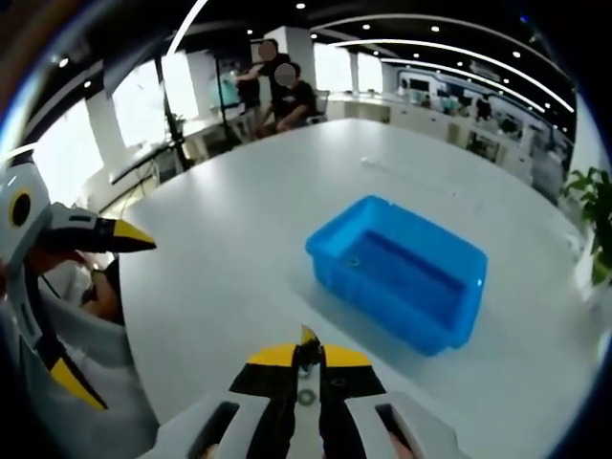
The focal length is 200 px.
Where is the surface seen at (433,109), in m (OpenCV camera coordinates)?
(2.858, -3.077, 3.198)

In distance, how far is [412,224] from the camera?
21.5 centimetres

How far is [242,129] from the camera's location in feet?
6.003

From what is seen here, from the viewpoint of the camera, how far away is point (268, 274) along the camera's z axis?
0.233 metres

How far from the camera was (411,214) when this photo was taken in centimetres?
21.1

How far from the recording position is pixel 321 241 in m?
0.206

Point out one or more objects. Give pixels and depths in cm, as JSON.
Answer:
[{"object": "container", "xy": [402, 269], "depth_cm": 22.1}]

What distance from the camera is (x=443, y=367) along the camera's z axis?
134 mm

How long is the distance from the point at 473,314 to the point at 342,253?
0.163 metres

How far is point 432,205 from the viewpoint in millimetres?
315

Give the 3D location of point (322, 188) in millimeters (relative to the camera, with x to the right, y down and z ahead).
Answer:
(27, -103, 368)

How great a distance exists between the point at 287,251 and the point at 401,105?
8.378 feet

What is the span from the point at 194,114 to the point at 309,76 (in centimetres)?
220.3

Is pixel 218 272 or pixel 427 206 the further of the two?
pixel 427 206

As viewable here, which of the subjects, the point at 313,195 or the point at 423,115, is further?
the point at 423,115

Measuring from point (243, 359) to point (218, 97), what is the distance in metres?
1.964

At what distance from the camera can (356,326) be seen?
18.0cm
